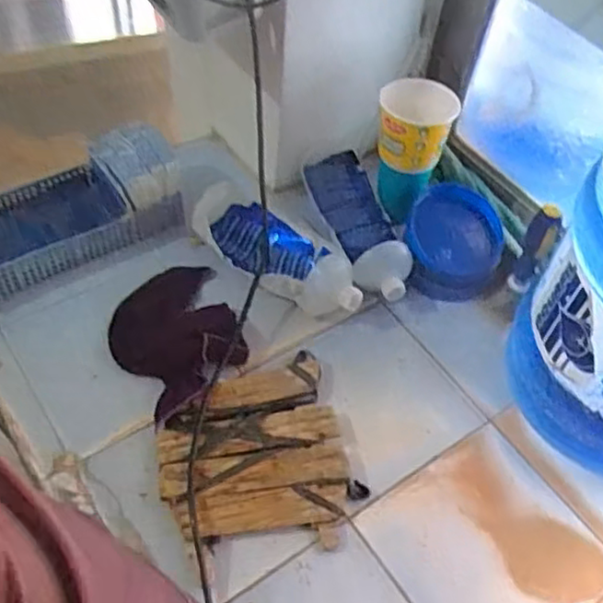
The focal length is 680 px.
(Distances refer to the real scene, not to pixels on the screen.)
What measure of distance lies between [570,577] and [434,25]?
670 millimetres

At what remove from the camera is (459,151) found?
3.149 ft

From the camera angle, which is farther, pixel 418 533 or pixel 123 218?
pixel 123 218

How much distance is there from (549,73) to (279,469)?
0.568m

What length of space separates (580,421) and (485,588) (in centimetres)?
18.8

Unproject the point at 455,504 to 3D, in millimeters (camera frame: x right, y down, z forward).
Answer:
(159, 210, 696)

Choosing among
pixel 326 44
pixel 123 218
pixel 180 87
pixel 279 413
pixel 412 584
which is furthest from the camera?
pixel 180 87

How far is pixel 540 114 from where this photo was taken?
2.808 ft

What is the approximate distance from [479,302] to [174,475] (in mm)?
425

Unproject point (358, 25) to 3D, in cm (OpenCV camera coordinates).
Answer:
(7.8, -37.7, 93.6)

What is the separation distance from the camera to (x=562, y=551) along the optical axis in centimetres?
67.6

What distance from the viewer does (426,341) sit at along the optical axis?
0.827m

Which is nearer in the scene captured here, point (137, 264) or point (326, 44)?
point (137, 264)

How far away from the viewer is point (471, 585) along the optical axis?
2.128 feet

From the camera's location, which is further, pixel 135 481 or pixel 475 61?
pixel 475 61

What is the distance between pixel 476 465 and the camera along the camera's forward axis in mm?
723

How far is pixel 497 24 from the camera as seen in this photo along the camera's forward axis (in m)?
0.830

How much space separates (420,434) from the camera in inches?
29.10

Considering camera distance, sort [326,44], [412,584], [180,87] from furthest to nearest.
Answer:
[180,87], [326,44], [412,584]

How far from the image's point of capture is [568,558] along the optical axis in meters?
0.673

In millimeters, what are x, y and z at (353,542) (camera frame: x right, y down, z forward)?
(52, 237, 663)

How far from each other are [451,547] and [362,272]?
32.4cm

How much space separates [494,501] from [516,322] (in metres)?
0.200
